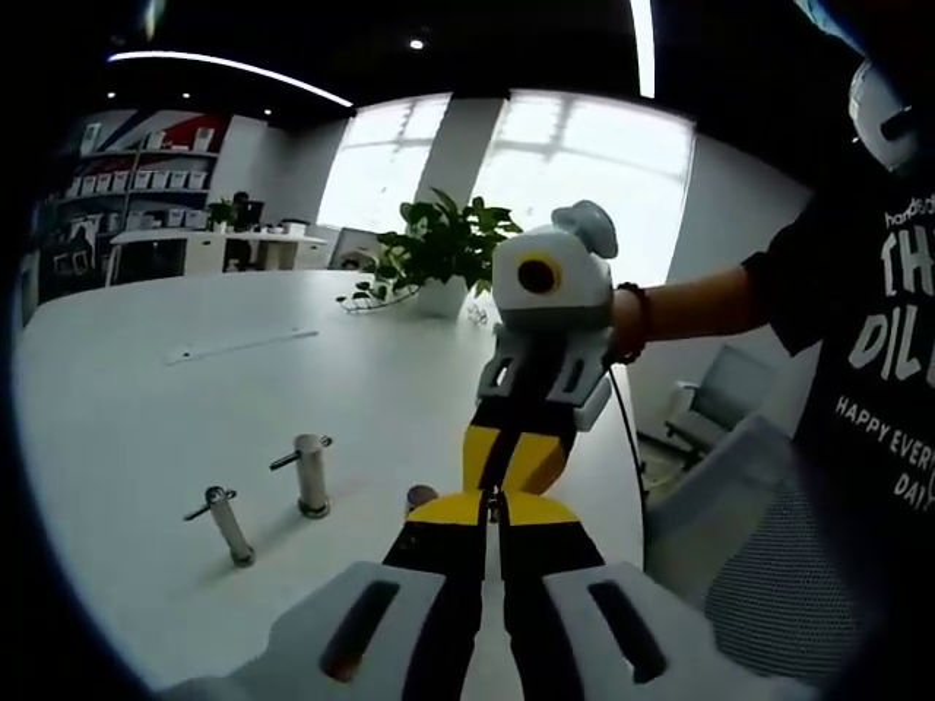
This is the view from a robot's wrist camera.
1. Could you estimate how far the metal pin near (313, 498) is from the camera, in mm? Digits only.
179
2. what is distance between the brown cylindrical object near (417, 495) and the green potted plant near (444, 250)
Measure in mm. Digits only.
704
